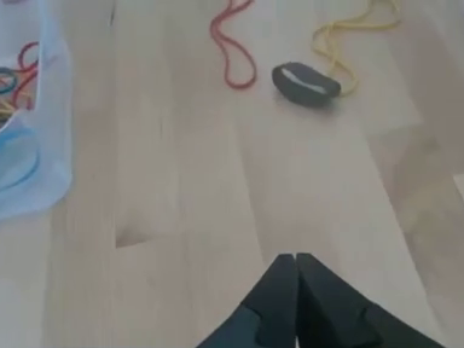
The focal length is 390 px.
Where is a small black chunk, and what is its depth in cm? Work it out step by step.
Pixel: (307, 86)
Edge pixels: (273, 70), (330, 100)
Span in the image = sqrt((330 - 273)^2 + (100 - 70)^2) = 64 px
Actual span ≈ 5.1 cm
Distance = focal length * actual span / span in the image = 390 * 5.1 / 64 = 31.1 cm
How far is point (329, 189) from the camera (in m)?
0.27
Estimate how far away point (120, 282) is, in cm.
25.1
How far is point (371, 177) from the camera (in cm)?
27.5
